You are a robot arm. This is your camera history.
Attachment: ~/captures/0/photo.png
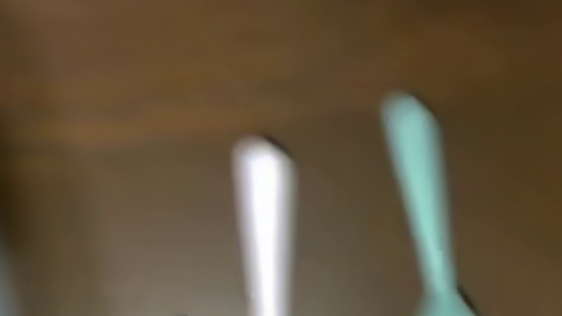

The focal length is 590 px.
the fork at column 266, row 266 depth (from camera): 32.0 cm
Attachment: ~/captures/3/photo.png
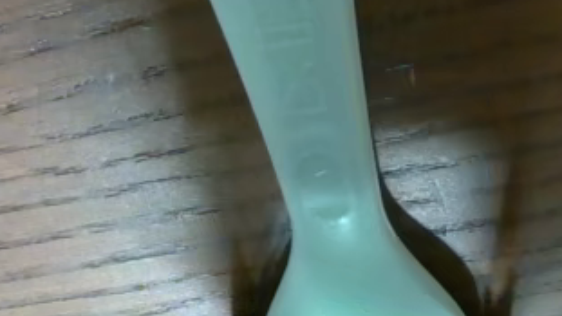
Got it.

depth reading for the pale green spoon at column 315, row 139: 7.1 cm
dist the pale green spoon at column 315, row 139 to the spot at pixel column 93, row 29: 2.8 cm
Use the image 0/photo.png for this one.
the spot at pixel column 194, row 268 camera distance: 32.4 cm
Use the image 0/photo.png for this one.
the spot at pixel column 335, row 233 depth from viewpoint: 31.8 cm
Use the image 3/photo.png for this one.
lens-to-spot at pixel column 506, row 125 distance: 6.9 cm
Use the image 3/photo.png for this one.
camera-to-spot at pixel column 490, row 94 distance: 6.7 cm
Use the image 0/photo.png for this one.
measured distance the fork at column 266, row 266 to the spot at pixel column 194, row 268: 3.9 cm
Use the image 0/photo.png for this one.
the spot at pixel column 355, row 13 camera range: 31.9 cm
